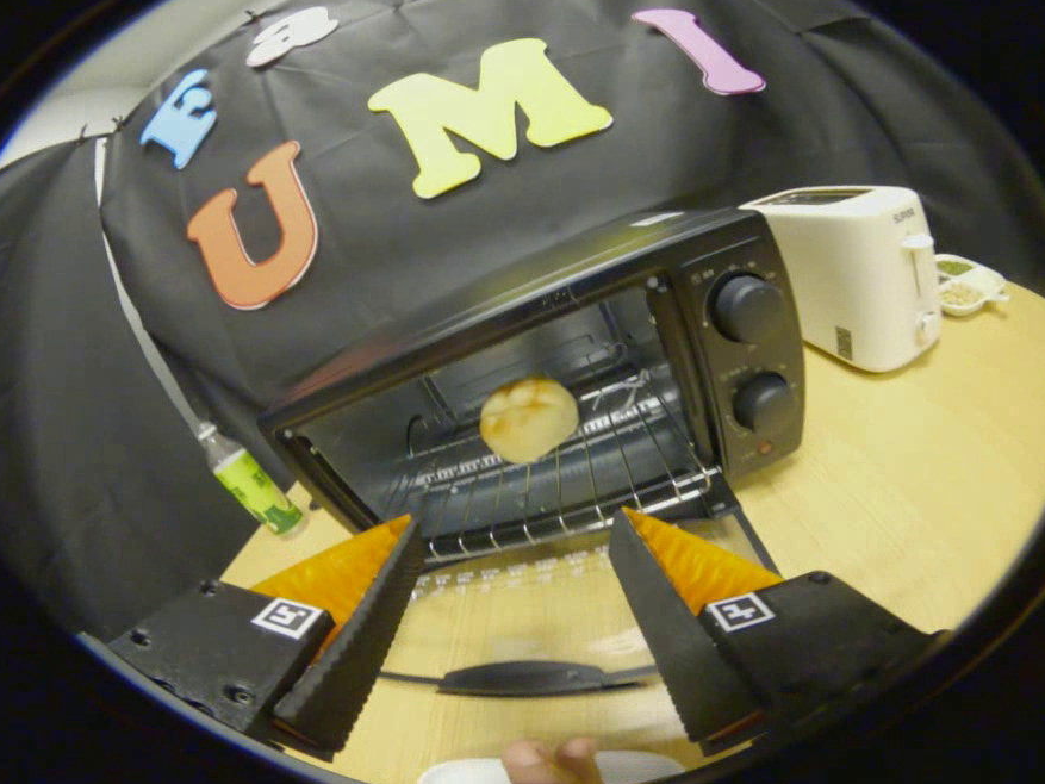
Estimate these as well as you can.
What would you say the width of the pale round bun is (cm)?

~6.5 centimeters

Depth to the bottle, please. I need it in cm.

~36.4 centimeters

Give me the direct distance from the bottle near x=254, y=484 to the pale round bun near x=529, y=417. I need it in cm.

~35.6 centimeters

